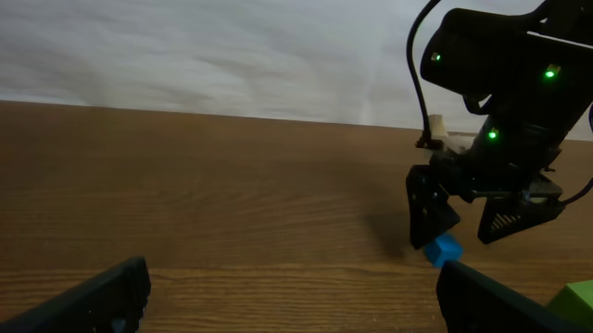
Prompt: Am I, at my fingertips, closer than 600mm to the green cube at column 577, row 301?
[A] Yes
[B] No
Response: [A] Yes

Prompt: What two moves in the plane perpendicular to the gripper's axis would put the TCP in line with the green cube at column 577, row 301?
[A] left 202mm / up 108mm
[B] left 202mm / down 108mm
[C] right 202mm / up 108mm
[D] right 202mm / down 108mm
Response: [D] right 202mm / down 108mm

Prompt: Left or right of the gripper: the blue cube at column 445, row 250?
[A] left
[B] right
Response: [B] right

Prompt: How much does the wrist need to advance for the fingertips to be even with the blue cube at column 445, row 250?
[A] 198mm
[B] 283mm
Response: [A] 198mm

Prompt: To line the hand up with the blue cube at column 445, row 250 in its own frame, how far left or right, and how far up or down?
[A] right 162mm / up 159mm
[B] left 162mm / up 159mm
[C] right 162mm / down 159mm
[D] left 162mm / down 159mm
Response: [C] right 162mm / down 159mm

